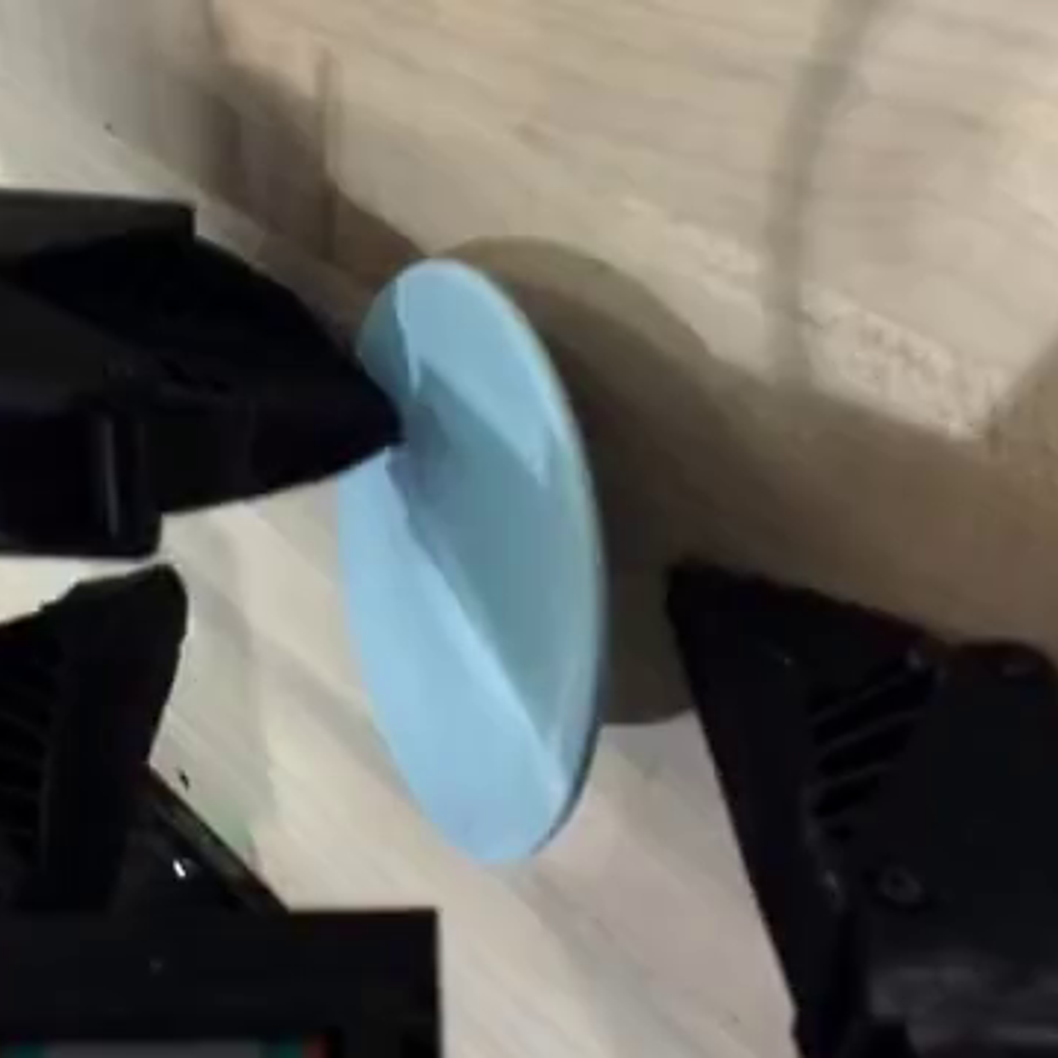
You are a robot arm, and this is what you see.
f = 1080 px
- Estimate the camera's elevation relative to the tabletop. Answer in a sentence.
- The camera is at 153 mm.
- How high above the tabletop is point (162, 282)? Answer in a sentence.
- Its height is 30 mm.
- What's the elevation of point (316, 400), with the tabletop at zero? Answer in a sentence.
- It's 31 mm up.
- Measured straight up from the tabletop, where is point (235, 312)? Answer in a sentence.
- Its height is 23 mm.
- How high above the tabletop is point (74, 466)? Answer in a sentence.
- Its height is 78 mm.
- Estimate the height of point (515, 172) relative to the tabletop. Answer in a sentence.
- Its height is 0 mm.
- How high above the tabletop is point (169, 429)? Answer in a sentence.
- Its height is 62 mm.
